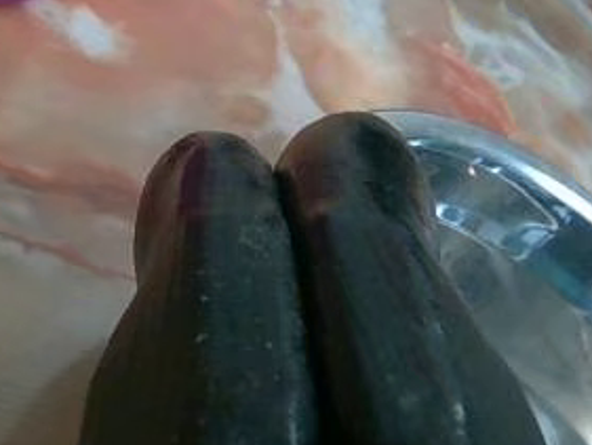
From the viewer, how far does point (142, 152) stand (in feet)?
0.595

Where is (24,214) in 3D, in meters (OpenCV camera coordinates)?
(-0.050, -0.001, 0.154)

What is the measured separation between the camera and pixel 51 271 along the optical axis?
151 millimetres

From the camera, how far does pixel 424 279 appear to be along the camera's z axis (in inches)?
2.86

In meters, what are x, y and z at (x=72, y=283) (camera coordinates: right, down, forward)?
(-0.040, 0.011, 0.152)

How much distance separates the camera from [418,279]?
0.072 meters

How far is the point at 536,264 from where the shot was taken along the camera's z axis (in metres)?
0.202

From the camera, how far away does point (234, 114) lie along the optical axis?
0.689 feet

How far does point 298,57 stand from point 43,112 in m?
0.093

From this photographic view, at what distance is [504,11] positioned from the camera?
373mm

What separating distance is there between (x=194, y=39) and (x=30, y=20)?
47 millimetres

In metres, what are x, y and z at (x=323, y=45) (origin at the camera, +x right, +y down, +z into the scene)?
(0.008, -0.053, 0.257)

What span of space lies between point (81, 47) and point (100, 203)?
0.044m

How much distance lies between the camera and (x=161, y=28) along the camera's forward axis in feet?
0.694

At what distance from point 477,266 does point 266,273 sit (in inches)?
5.27

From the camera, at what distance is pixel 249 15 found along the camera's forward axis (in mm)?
241

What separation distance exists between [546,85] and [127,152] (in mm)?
223

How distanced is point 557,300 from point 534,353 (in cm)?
1.3
